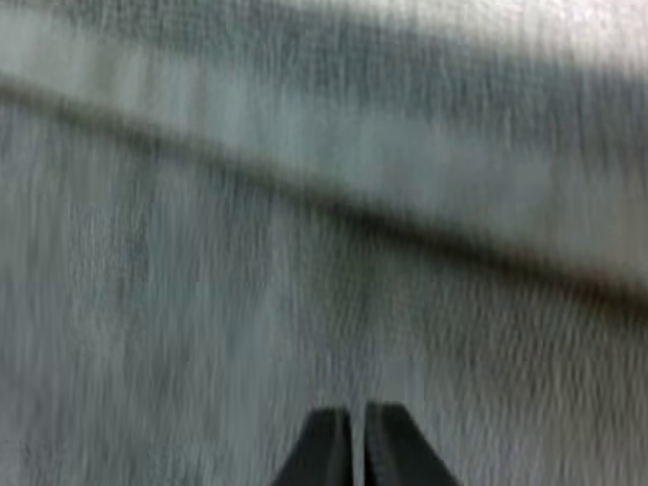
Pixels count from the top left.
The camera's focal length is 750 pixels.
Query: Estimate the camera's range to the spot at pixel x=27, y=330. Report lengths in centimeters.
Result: 20.6 centimeters.
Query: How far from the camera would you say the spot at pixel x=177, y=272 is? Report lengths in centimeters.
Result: 18.5 centimeters.
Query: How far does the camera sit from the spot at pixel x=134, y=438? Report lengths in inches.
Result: 7.6 inches.
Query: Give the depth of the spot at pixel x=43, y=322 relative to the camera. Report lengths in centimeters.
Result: 20.3 centimeters.
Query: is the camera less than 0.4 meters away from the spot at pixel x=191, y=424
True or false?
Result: True.
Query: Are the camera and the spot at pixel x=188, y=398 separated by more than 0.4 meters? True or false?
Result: False.
